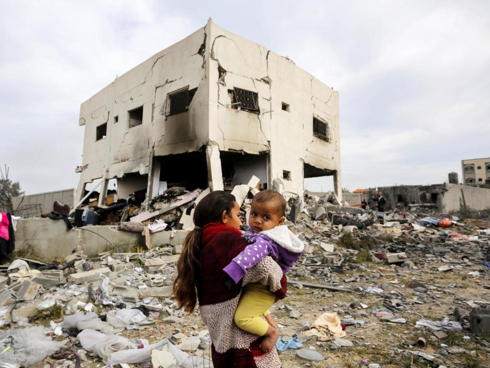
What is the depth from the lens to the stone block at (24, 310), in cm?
402.7
